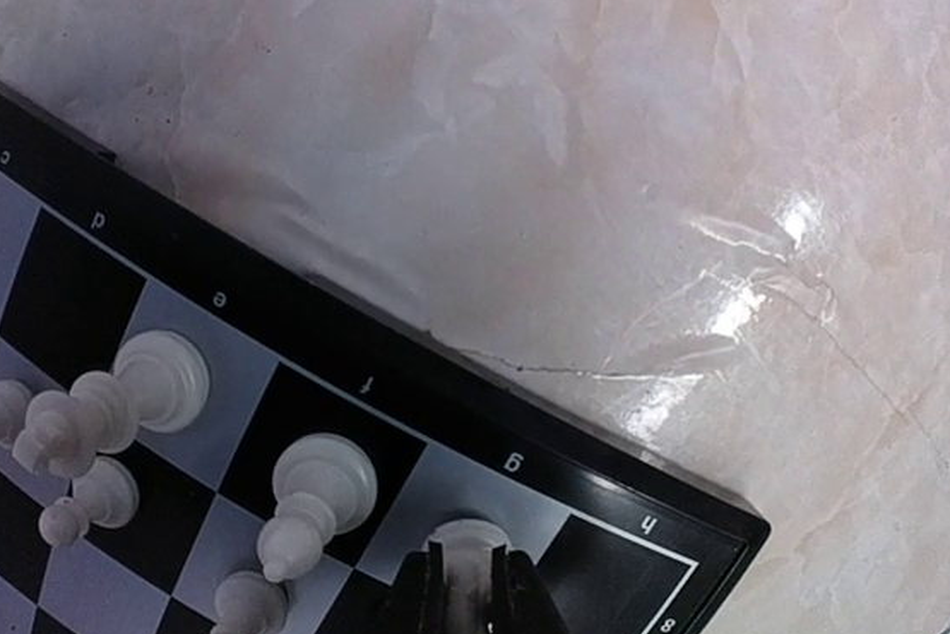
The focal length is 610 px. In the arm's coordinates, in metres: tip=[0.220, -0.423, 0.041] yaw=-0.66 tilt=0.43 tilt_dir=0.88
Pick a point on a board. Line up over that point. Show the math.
Board: pixel (48, 257)
Spot straight below the gripper: (466, 574)
Gap right in the picture: about -0.086 m
Gap up in the picture: about 0.056 m
Picture right, in the arm's axes = (cos(yaw), sin(yaw)) = (cos(-0.66), sin(-0.66)) = (0.790, -0.613)
Picture up, in the arm's axes = (-sin(yaw), cos(yaw)) = (0.613, 0.790)
Move = gap right * picture right + gap up * picture up = -0.086 * (0.790, -0.613) + 0.056 * (0.613, 0.790) = (-0.034, 0.097) m
New position = tip + move = (0.220, -0.423) + (-0.034, 0.097) = (0.186, -0.326) m
Length of the move = sqrt((-0.034)^2 + 0.097^2) = 0.103 m
Already lined up (within 0.02 m)? 0.103 >= 0.02, so no
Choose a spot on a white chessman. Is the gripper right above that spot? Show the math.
White chessman: pixel (154, 389)
Spot straight below the gripper: (466, 574)
Gap right in the picture: about -0.054 m
Gap up in the picture: about 0.032 m
Picture right, in the arm's axes = (cos(yaw), sin(yaw)) = (cos(-0.66), sin(-0.66)) = (0.790, -0.613)
Picture up, in the arm's axes = (-sin(yaw), cos(yaw)) = (0.613, 0.790)
Move = gap right * picture right + gap up * picture up = -0.054 * (0.790, -0.613) + 0.032 * (0.613, 0.790) = (-0.023, 0.058) m
New position = tip + move = (0.220, -0.423) + (-0.023, 0.058) = (0.197, -0.365) m
Length of the move = sqrt((-0.023)^2 + 0.058^2) = 0.062 m
Lined up (within 0.02 m)? 0.062 >= 0.02, so no
